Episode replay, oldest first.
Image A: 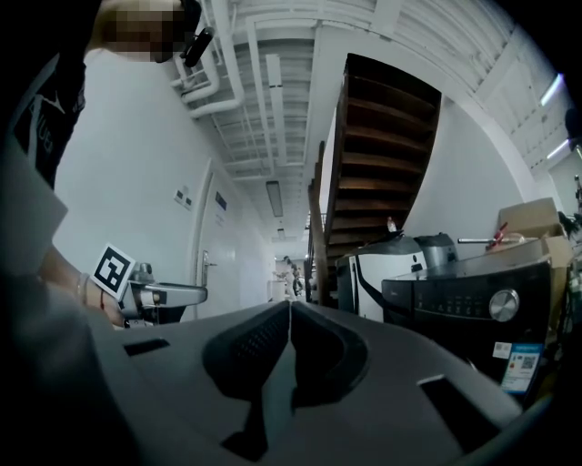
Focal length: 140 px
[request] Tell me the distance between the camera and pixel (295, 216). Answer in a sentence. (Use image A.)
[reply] The estimated depth of pixel (295, 216) from the camera is 12.1 feet.
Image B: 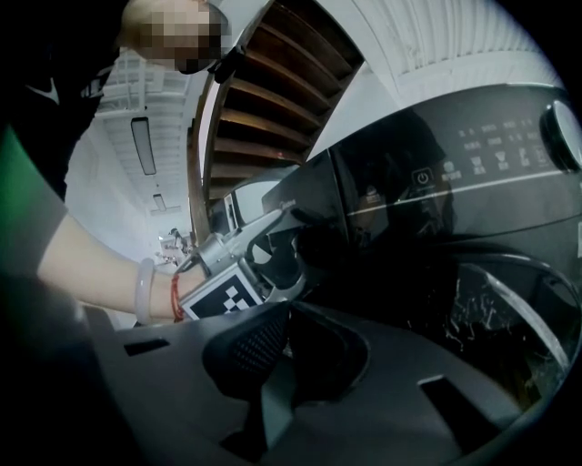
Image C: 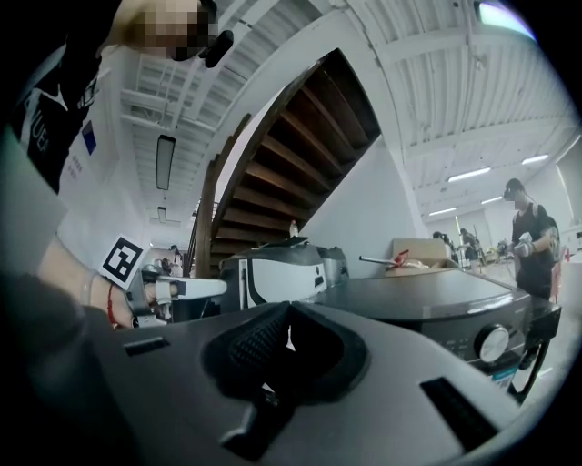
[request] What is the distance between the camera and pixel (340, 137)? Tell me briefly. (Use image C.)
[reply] The depth at pixel (340, 137) is 4.4 feet.
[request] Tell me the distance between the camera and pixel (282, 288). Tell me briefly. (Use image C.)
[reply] The distance from the camera to pixel (282, 288) is 2.1 feet.
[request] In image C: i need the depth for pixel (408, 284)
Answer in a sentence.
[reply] Relative to the camera, pixel (408, 284) sits at a depth of 1.4 feet.
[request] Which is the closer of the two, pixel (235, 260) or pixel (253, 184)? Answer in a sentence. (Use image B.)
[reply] Weighing pixel (235, 260) against pixel (253, 184) for camera distance, the nearer is pixel (235, 260).
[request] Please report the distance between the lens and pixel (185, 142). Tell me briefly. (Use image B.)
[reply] The z-distance from the camera to pixel (185, 142) is 5.3 feet.
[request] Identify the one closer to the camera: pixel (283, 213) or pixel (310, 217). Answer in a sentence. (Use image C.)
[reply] Comparing pixel (283, 213) with pixel (310, 217), the nearer to the camera is pixel (283, 213).
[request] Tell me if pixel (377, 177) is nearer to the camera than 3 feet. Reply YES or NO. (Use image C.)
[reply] NO
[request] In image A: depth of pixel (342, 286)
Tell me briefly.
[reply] Pixel (342, 286) is at a depth of 3.7 feet.
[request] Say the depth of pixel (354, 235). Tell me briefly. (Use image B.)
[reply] The depth at pixel (354, 235) is 0.5 feet.
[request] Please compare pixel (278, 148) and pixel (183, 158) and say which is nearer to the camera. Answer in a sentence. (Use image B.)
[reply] Comparing pixel (278, 148) and pixel (183, 158), the smaller distance from the camera belongs to pixel (278, 148).
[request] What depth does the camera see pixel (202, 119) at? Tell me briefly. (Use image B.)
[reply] The distance between the lens and pixel (202, 119) is 3.4 feet.
